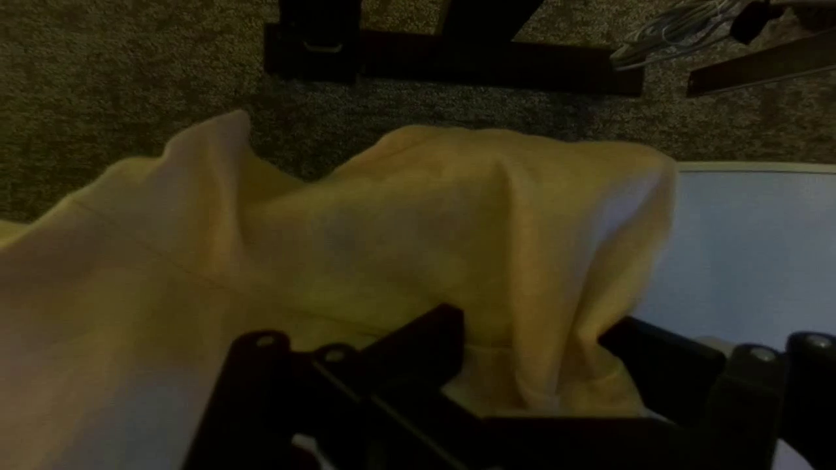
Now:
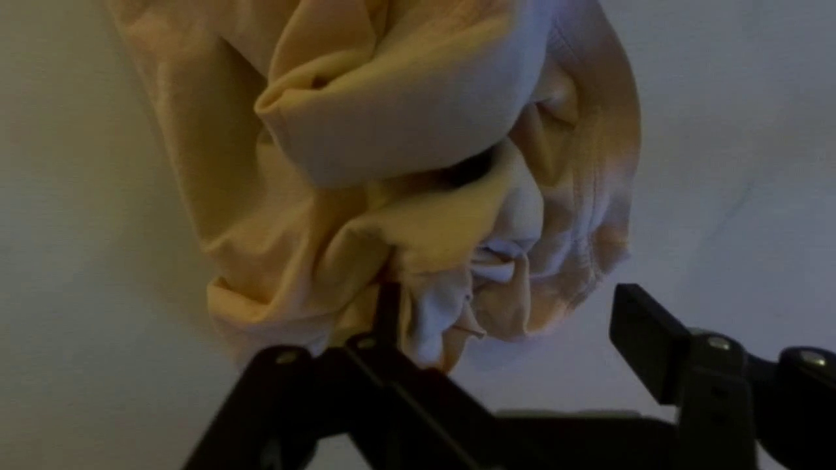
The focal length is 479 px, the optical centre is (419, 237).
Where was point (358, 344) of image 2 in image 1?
on the gripper
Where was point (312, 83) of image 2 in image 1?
moved
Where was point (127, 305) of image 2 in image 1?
out of view
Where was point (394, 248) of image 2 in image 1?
moved
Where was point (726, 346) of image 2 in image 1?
on the gripper
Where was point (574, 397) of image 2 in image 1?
out of view
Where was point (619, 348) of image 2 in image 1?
on the gripper
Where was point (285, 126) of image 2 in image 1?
moved
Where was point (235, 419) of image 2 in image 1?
on the gripper
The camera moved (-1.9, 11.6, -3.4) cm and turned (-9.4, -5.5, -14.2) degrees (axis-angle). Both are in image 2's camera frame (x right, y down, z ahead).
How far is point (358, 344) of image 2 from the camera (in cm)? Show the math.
Match in image 1: it moves with the camera, so can't triangulate
Estimated depth: about 11.8 cm
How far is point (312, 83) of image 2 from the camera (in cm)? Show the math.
Match in image 1: it moved, so can't triangulate
Estimated depth: about 14.5 cm
